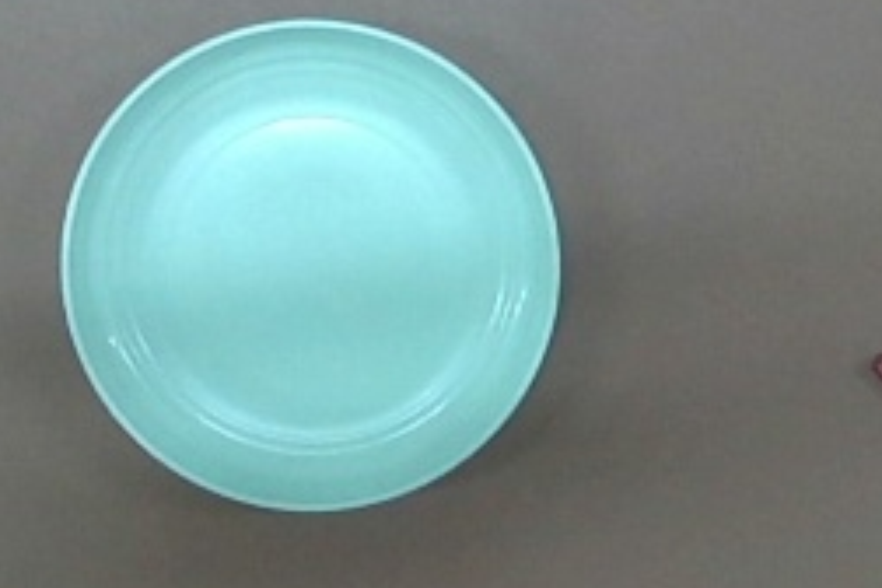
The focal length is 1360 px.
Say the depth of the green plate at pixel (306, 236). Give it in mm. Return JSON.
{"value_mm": 556}
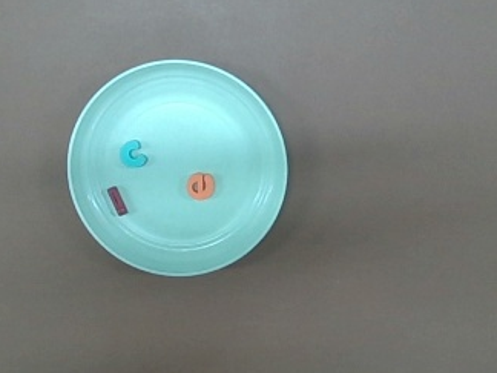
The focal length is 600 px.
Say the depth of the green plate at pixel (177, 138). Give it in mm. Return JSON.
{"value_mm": 548}
